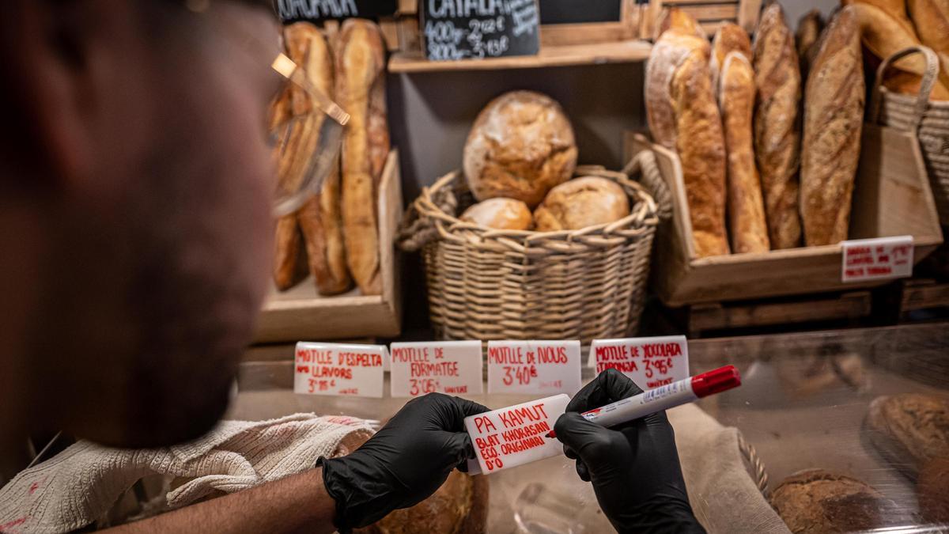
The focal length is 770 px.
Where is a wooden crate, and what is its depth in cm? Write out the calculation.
Position in the image: (350, 306)
Edge pixels: (272, 342), (402, 194)
Apparent size = √((402 - 272)² + (342 - 194)²) = 197 px
Physical size ≈ 38.0 cm
Depth = focal length × physical size / apparent size = 770 × 38.0 / 197 = 148.5 cm
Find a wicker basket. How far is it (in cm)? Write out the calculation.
Position in the image: (531, 269)
Edge pixels: (402, 246), (648, 274)
Apparent size = √((648 - 402)² + (274 - 246)²) = 248 px
Physical size ≈ 45.8 cm
Depth = focal length × physical size / apparent size = 770 × 45.8 / 248 = 142.2 cm
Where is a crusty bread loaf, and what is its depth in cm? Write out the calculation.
Position in the image: (362, 145)
Edge pixels: (361, 19), (364, 293)
Apparent size = √((364 - 361)² + (293 - 19)²) = 274 px
Physical size ≈ 55.6 cm
Depth = focal length × physical size / apparent size = 770 × 55.6 / 274 = 156.2 cm
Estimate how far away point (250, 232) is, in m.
0.511
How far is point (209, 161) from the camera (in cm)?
48.7
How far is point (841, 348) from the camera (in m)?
1.213
